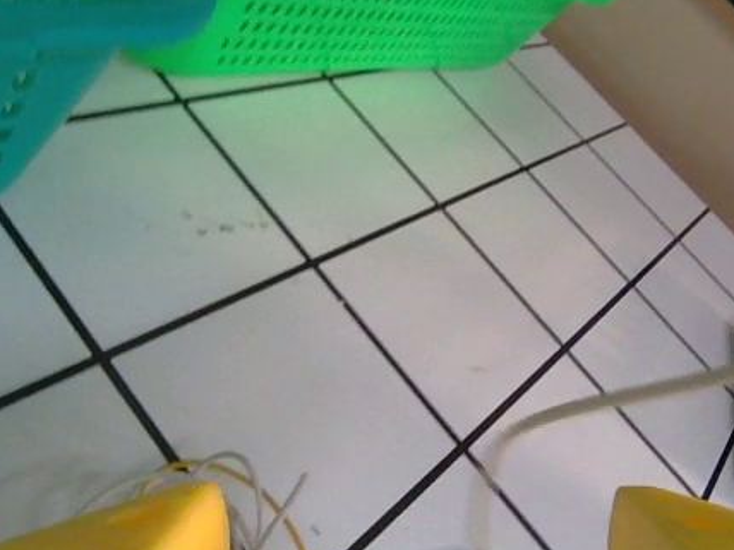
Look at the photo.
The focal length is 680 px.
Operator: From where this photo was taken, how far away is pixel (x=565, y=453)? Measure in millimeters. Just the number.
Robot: 300
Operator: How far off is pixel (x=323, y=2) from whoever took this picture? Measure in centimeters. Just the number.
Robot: 30.1
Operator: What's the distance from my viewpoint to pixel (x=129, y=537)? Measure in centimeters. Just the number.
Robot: 7.7
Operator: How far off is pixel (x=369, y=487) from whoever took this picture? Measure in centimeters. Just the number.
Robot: 24.3
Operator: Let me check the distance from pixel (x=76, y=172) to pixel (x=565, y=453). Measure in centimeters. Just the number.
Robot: 23.5
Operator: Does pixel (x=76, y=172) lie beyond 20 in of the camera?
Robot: No
